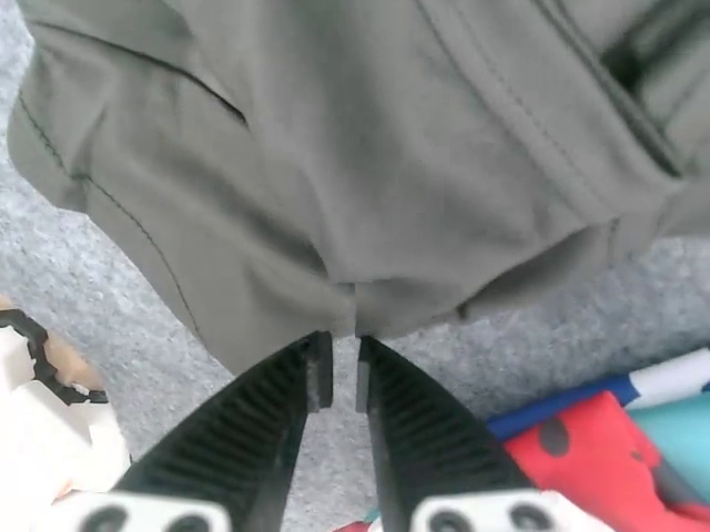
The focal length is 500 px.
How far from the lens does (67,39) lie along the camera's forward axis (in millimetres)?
129

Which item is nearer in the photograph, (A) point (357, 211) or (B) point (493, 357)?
(A) point (357, 211)

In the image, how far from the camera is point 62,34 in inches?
5.08

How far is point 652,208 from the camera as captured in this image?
0.349 feet

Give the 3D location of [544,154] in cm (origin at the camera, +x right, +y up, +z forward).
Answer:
(3.7, 2.4, 10.5)

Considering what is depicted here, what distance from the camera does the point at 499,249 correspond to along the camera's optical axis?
117mm

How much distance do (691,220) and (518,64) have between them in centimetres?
5.7

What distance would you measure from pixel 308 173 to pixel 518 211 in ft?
0.161

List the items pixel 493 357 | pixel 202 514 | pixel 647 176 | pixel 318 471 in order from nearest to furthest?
pixel 202 514 < pixel 647 176 < pixel 493 357 < pixel 318 471

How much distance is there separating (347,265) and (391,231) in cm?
1.5

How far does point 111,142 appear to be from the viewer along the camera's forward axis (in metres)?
0.138

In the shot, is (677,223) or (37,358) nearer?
(677,223)

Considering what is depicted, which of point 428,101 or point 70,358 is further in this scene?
point 70,358

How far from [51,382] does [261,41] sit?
0.217m

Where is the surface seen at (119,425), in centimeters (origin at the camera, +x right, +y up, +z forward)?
(-11.6, -7.4, 23.6)

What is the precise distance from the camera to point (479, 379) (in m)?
0.171

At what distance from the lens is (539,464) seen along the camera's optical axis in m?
0.135

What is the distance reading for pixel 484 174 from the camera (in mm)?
112

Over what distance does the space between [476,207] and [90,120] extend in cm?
10.6

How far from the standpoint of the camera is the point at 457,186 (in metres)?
0.114

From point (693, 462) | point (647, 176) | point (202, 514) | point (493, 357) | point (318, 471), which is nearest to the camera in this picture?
point (202, 514)

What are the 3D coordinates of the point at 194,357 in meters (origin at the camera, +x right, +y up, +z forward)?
(-0.068, -0.036, 0.200)

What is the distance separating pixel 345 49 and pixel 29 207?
14.0 cm
